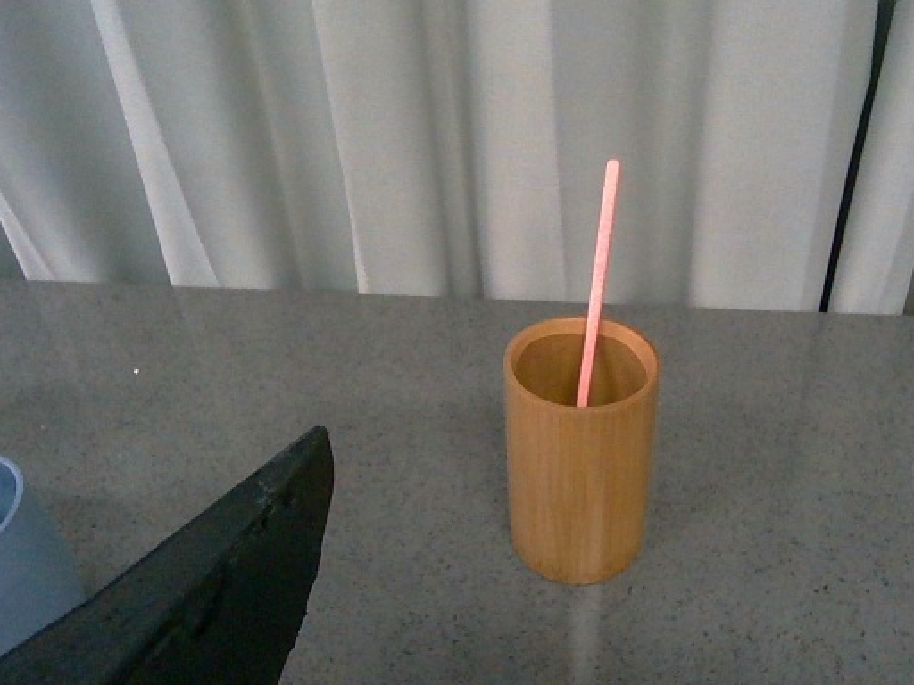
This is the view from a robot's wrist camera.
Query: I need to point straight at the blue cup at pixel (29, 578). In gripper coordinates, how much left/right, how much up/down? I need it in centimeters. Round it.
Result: left 25; down 21
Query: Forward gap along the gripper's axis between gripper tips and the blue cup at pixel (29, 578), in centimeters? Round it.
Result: 14
